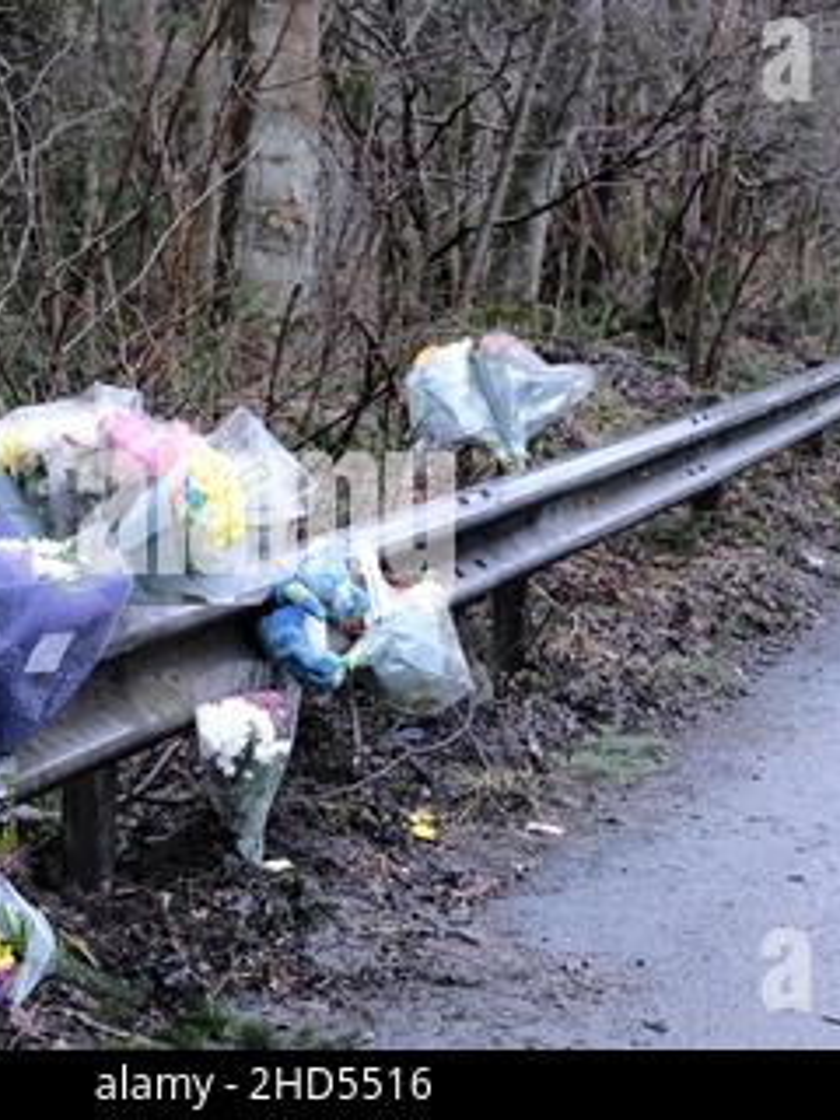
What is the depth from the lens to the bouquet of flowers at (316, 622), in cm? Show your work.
Edge pixels: (346, 543), (281, 668)
Actual size across the view ≈ 34.2 cm
Size in pixels = √((346 - 281)² + (668 - 543)²) = 141 px
Focal length ≈ 2060 px
Distance = focal length · actual size / size in pixels = 2060 · 34.2 / 141 = 499.7 cm
